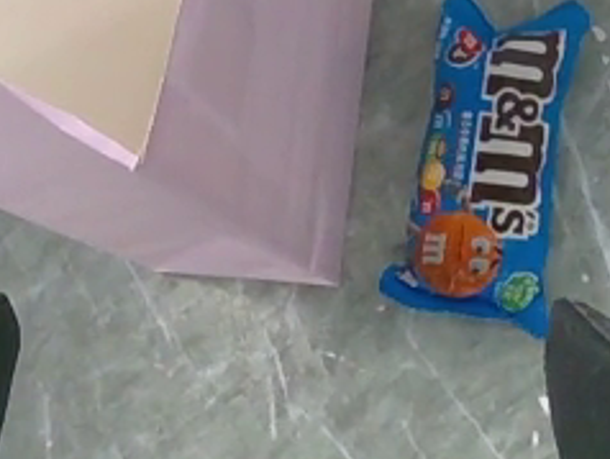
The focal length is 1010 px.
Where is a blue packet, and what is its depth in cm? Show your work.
Location: (480, 214)
Edge pixels: (462, 313), (503, 32)
Span in pixels = sqrt((503 - 462)**2 + (313 - 32)**2) = 284 px
Physical span ~ 10.7 cm
Distance = focal length * physical span / span in pixels = 1010 * 10.7 / 284 = 38.1 cm
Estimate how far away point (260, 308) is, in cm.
40.7
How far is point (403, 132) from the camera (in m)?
0.407
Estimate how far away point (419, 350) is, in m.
0.387
